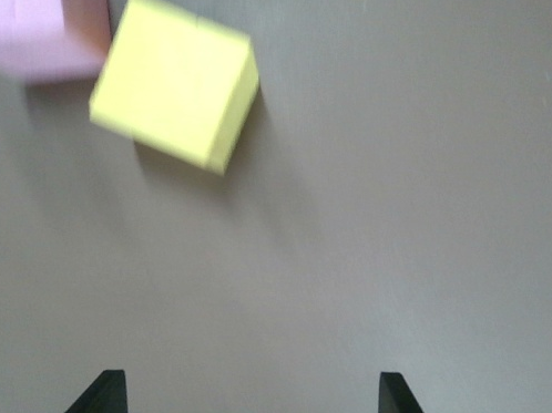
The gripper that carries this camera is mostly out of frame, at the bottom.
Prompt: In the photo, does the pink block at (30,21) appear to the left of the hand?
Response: yes

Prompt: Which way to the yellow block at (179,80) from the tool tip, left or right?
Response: left

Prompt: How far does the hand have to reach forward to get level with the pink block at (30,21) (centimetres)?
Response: 5.5 centimetres

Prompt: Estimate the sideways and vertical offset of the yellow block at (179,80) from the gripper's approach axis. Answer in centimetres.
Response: left 3.8 centimetres, then up 13.2 centimetres

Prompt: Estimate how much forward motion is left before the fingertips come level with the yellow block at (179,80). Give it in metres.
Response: 0.053 metres

